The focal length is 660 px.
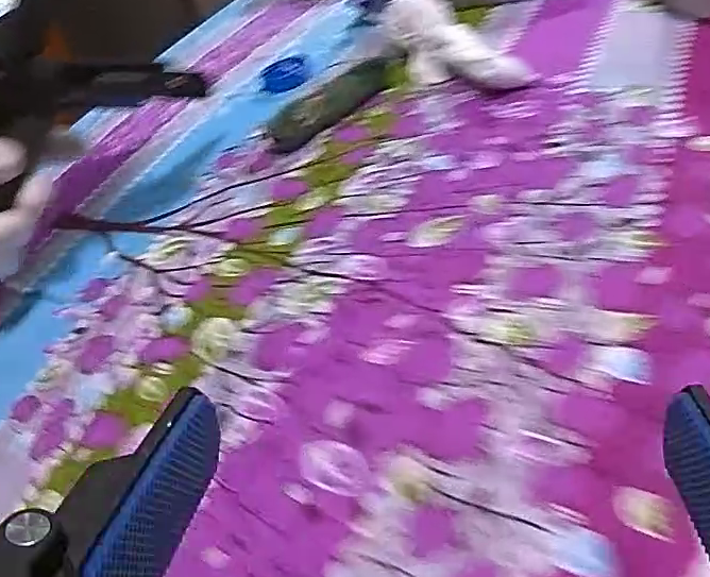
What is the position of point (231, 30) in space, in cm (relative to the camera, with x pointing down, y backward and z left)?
(-26.9, -64.7, 13.7)

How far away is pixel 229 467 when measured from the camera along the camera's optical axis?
0.754 ft

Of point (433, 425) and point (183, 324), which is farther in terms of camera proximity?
point (183, 324)

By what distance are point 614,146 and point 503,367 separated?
14.2cm

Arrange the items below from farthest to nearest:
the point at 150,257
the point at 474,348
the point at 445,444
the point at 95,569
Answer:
the point at 150,257
the point at 474,348
the point at 445,444
the point at 95,569

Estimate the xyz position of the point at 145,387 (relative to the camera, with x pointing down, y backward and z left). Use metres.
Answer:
(0.044, -0.275, 0.092)

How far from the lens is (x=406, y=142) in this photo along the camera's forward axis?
357mm

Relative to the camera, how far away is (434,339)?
0.799ft

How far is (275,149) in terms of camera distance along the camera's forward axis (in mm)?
399

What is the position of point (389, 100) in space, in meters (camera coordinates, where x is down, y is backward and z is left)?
(-0.118, -0.401, -0.021)

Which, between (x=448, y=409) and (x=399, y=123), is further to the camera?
(x=399, y=123)

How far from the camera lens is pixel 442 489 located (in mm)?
197

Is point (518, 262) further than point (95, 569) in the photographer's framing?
Yes

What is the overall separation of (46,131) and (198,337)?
155mm

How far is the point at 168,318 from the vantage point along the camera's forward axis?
30.7cm

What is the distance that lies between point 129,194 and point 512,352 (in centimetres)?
30.0

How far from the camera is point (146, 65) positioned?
338mm

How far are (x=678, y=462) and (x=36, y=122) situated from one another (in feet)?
1.120

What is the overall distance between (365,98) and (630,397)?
27.8 cm

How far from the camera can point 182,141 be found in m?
0.459

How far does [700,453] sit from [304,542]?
0.449 feet

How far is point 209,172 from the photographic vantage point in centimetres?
40.7

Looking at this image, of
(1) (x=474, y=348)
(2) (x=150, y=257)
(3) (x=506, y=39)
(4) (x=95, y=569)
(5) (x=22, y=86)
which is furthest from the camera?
(3) (x=506, y=39)
